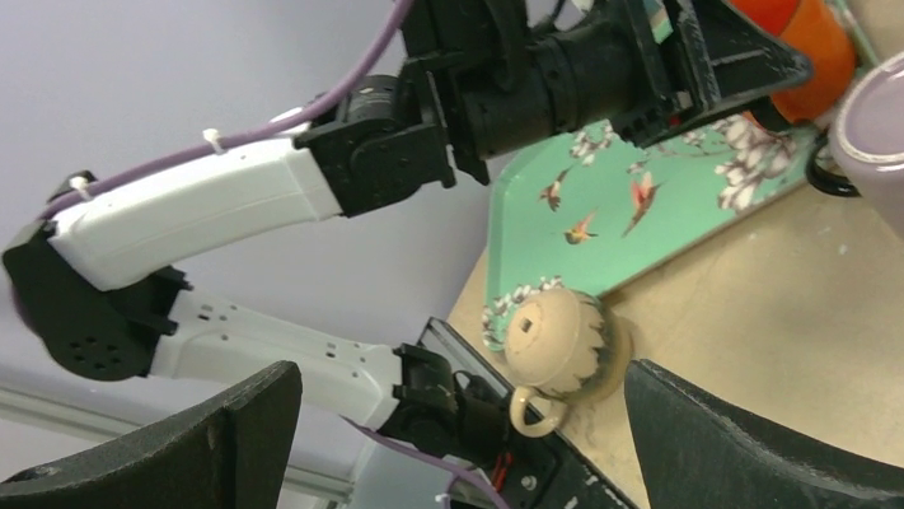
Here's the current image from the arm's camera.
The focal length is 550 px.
Increasing the gripper's distance from the mug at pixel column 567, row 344 requires a lateral move to the left.
Toward the mug, the handle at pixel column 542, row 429 must move in the image in this vertical direction: up.
